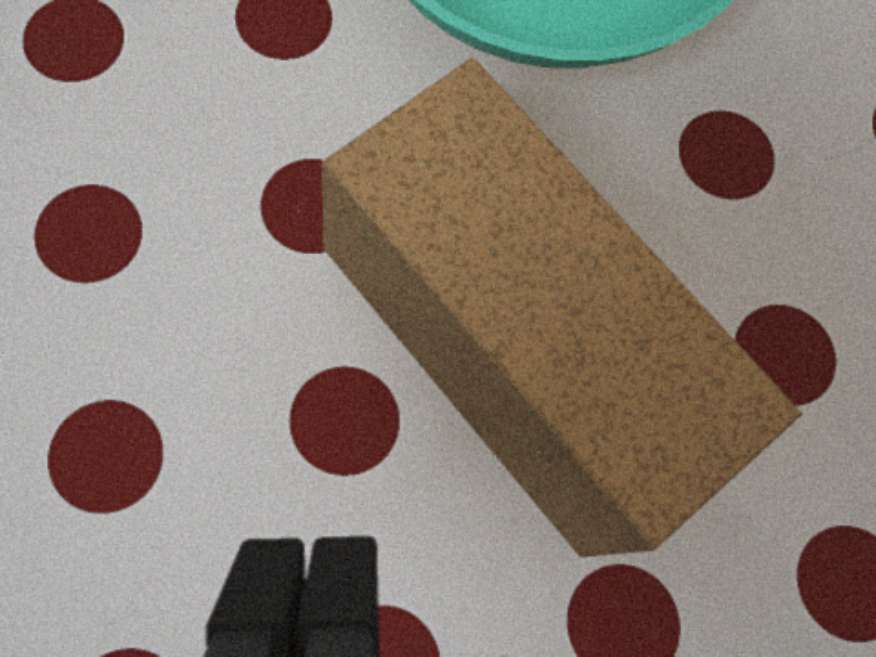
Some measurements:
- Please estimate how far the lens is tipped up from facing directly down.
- 17°
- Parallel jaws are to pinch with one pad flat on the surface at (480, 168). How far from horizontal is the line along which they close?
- 90°
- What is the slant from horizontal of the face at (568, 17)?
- 0°
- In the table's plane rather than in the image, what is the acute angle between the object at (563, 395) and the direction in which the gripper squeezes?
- 52°
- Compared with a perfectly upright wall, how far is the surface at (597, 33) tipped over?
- 57°
